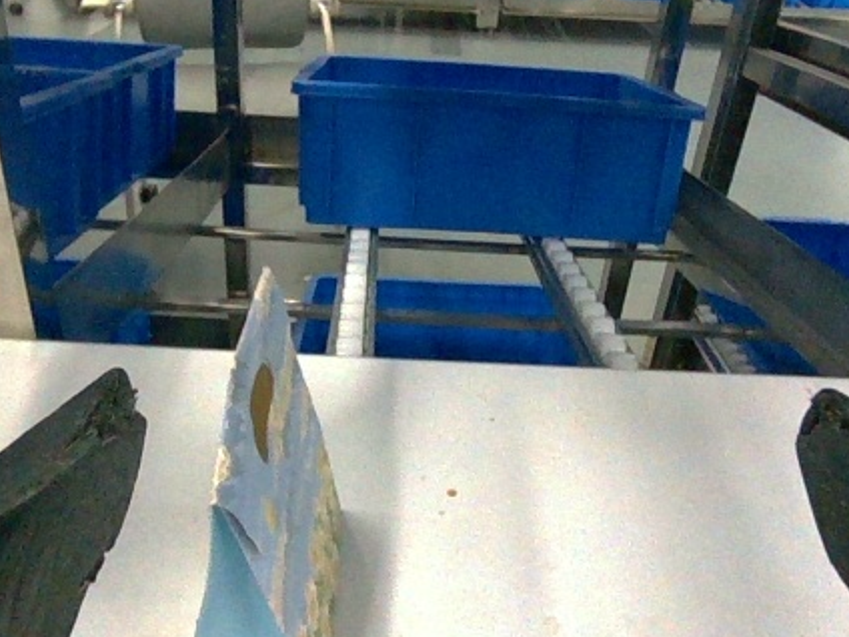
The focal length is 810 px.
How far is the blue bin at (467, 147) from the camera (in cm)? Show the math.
Real size: about 44.0 cm
Opposite edges: (302, 138), (681, 160)
Apparent size = sqrt((681 - 302)^2 + (160 - 138)^2) = 380 px
Distance = focal length * real size / apparent size = 810 * 44.0 / 380 = 93.8 cm
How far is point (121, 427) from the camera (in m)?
0.09
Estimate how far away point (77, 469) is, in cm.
8.1
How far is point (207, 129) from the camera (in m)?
1.23
